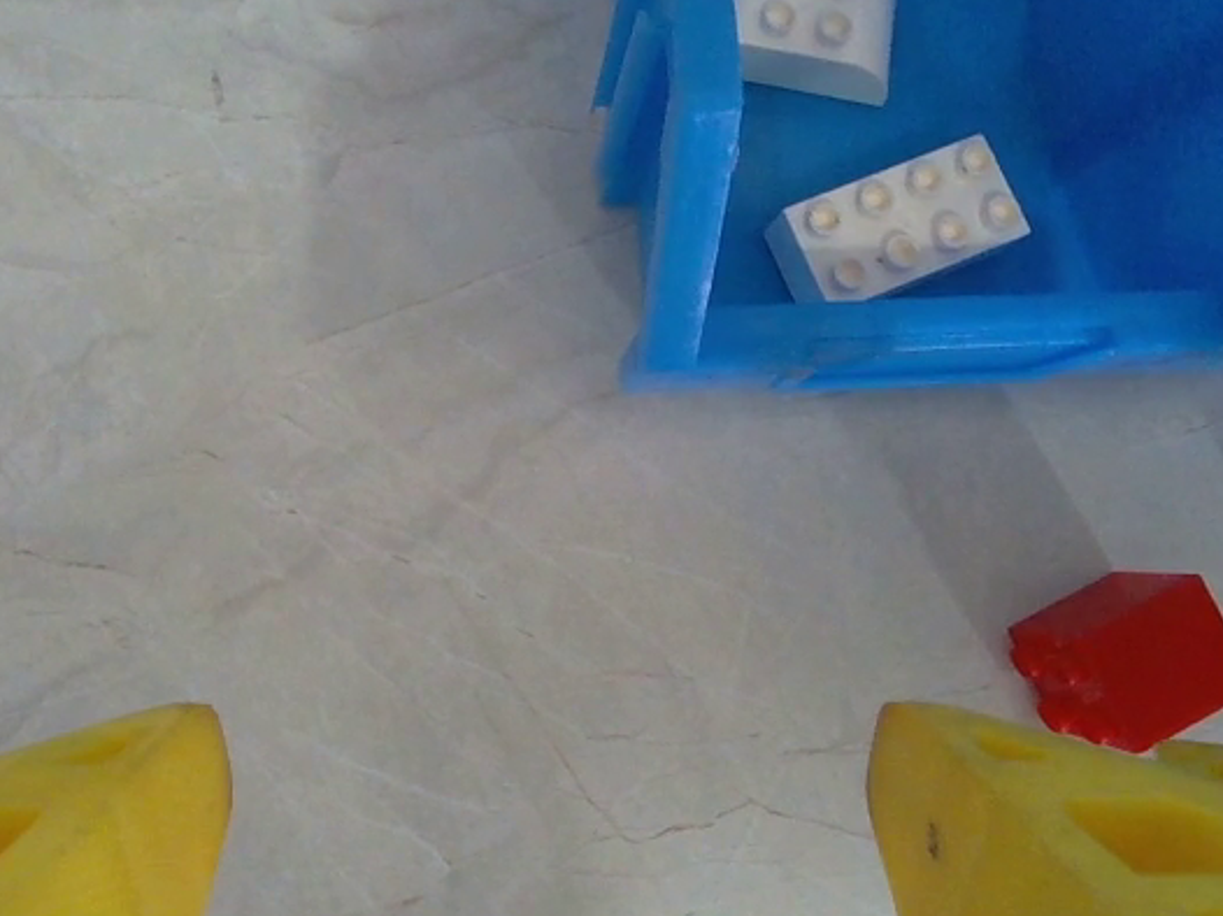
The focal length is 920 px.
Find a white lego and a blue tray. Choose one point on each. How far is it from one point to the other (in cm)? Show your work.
White lego: pixel (928, 215), depth ≈ 25.0 cm
Blue tray: pixel (1098, 12), depth ≈ 25.3 cm
Difference across the image ≈ 7.6 cm
Depth difference = 25.3 - 25.0 = 0.3 cm
Distance = √(difference across the image² + depth difference²) = √(7.6² + 0.3²) = 7.6 cm
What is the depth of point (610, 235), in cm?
26.7
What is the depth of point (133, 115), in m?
0.26
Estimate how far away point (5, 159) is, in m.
0.26
